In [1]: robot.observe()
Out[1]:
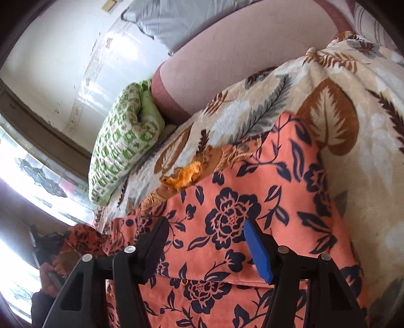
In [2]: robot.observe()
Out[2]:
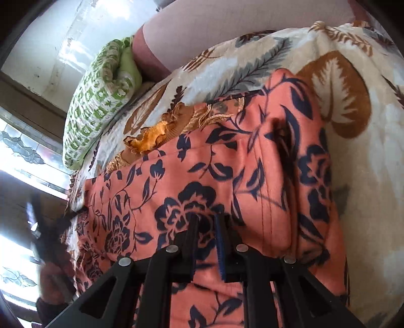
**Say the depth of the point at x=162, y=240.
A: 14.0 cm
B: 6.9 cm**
A

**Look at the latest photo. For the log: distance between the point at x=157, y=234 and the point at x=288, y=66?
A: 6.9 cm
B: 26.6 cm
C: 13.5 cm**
B

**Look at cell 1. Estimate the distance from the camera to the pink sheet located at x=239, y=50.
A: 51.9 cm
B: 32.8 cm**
B

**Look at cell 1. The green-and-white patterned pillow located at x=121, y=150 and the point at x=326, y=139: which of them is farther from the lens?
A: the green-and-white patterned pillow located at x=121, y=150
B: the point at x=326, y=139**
A

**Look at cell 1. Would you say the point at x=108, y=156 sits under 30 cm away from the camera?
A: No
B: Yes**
A

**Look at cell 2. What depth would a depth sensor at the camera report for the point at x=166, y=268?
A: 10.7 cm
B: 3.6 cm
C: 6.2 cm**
C

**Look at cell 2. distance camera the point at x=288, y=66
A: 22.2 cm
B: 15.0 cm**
B

